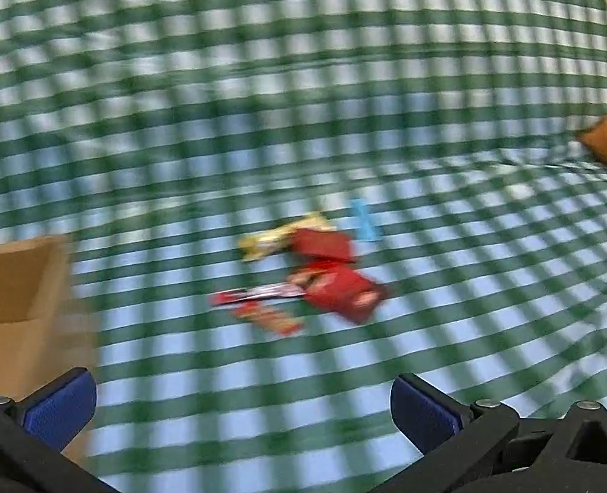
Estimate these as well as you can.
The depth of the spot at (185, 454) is 35.0 cm.
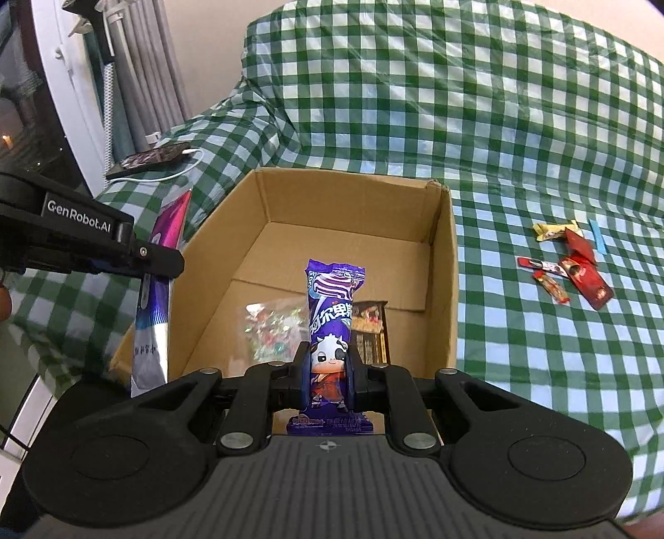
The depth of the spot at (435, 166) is 61.7 cm.
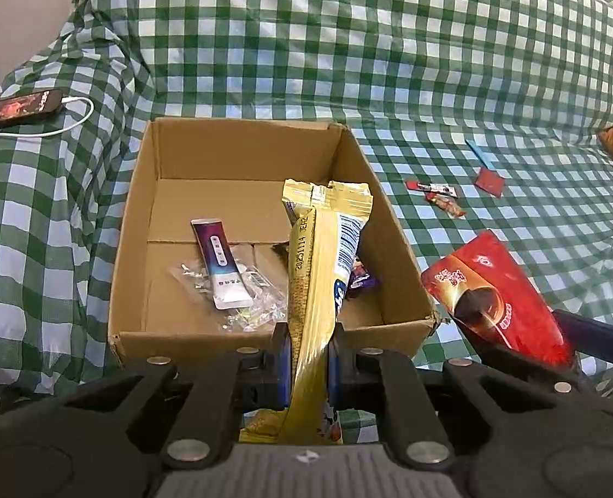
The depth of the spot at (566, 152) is 88.7 cm.
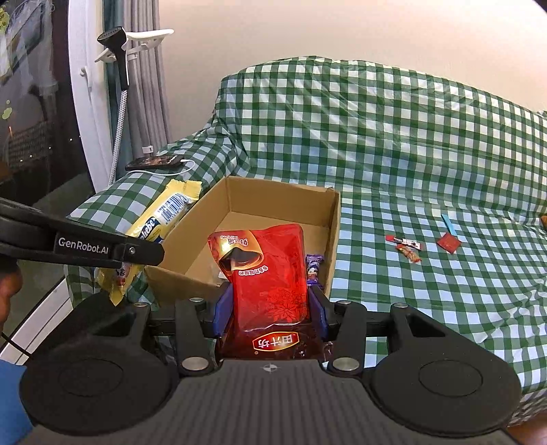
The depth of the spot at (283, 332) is 12.5 cm.
